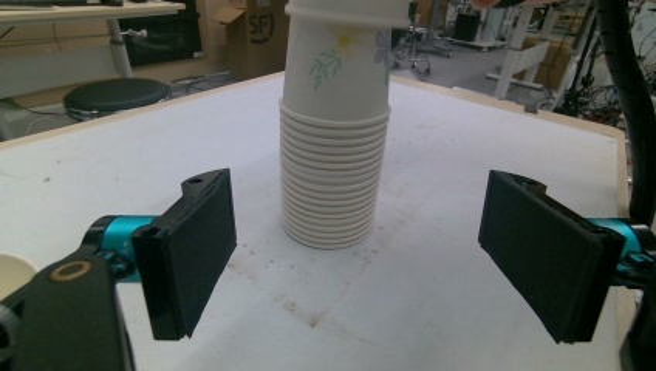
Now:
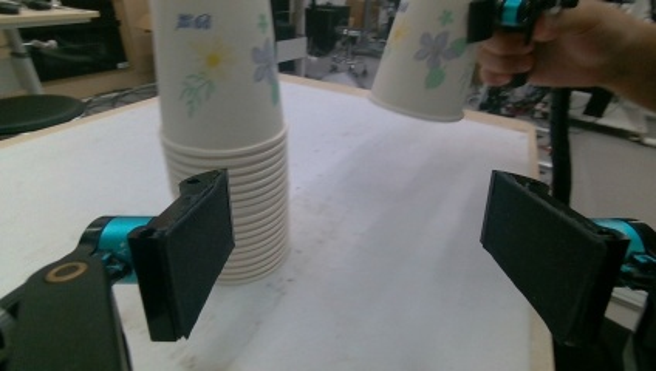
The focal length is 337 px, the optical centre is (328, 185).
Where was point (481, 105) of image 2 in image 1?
[556, 110]
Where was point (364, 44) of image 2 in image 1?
[429, 41]
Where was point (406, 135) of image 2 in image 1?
[482, 131]
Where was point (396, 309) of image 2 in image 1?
[477, 289]
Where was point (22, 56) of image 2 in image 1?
[119, 43]
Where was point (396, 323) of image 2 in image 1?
[478, 301]
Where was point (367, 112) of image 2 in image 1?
[441, 106]
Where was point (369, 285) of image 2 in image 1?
[449, 264]
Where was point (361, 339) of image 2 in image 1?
[444, 310]
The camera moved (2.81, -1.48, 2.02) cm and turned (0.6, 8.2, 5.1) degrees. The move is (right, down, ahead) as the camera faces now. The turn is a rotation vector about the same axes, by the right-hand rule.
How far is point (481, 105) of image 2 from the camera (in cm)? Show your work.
Match in image 1: (556, 110)
Lens distortion: small
With the camera's turn undone = (556, 110) rotated by (-0.6, -8.2, -5.1) degrees = (485, 103)
Parallax in x = 485 - 481 = 4 px, too small to triangulate
Depth by eye ≈ 171.3 cm
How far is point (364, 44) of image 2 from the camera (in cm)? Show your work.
Match in image 1: (429, 41)
Lens distortion: small
With the camera's turn undone = (429, 41) rotated by (-0.6, -8.2, -5.1) degrees = (366, 43)
Parallax in x = 366 - 364 = 2 px, too small to triangulate
Depth by eye ≈ 393.2 cm
